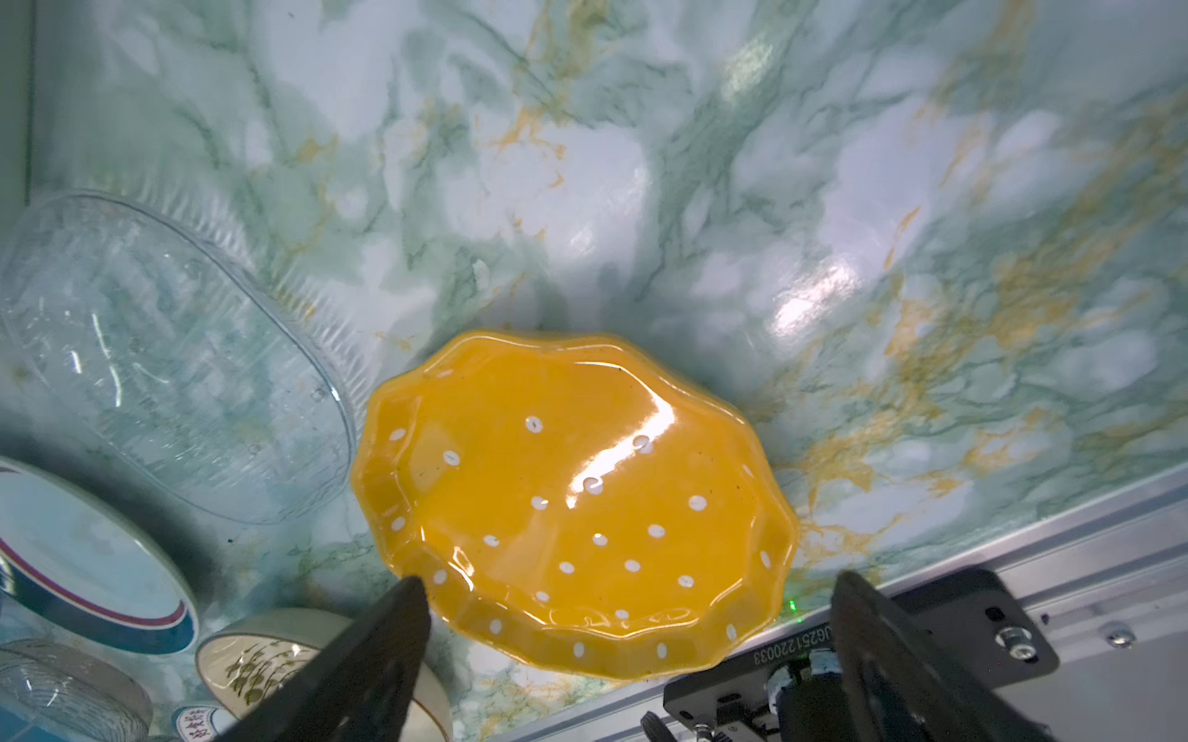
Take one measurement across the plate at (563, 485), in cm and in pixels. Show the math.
Actual size: about 18.4 cm
Edges: (361, 446), (791, 557)
Size in pixels = sqrt((791 - 361)^2 + (557 - 446)^2) = 444 px
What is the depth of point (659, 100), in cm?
12.5
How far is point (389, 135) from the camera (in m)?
0.140
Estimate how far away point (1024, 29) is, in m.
0.107
